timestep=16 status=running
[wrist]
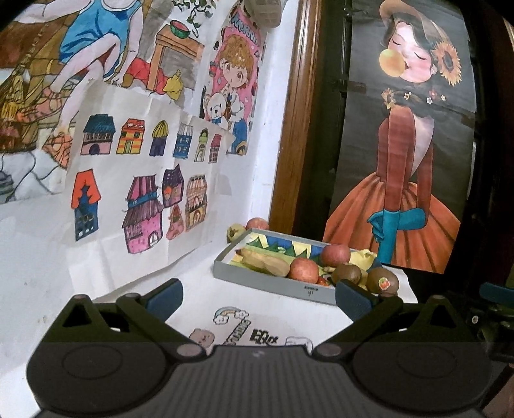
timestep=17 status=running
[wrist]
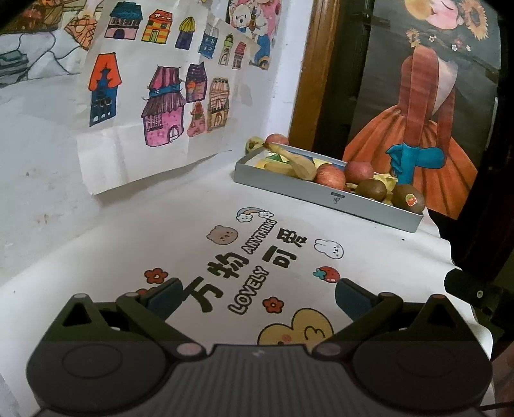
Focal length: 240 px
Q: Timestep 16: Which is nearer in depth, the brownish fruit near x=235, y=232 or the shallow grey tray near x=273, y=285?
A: The shallow grey tray
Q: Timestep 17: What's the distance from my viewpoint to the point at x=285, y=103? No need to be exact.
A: 65 centimetres
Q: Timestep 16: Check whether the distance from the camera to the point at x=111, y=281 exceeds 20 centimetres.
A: Yep
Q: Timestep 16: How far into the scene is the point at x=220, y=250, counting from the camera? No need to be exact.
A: 60 centimetres
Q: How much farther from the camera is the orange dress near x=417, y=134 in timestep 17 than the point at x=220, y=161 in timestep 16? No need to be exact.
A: 20 centimetres
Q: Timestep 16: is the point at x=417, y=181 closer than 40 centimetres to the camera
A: Nope
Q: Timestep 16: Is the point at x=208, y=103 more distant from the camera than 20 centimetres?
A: Yep
